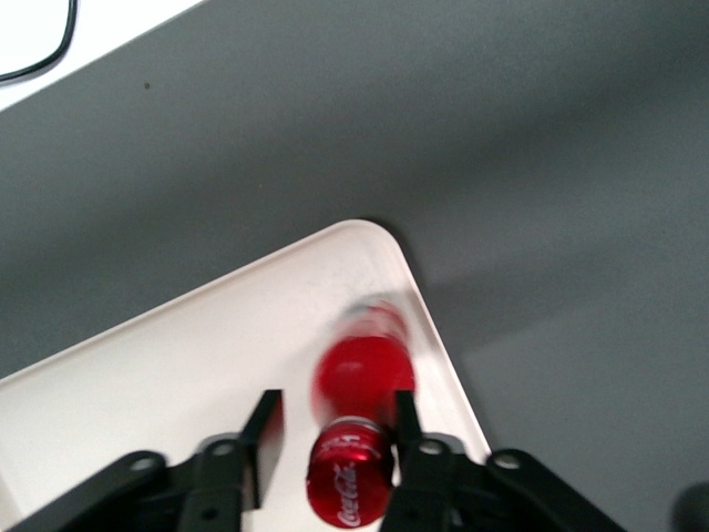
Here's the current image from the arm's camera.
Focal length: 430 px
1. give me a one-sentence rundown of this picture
A black two-fingered gripper is positioned around a red Coca-Cola container over a white tray on a grey surface.
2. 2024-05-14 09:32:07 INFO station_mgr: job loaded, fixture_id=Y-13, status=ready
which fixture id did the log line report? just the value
Y-13
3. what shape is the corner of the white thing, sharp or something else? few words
Smoothly rounded
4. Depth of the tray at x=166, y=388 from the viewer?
324 mm
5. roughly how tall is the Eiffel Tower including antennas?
It's about 330 metres tall.
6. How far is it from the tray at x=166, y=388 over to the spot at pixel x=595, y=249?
334 mm
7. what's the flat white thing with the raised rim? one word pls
Tray
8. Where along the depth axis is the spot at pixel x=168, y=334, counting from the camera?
321 mm
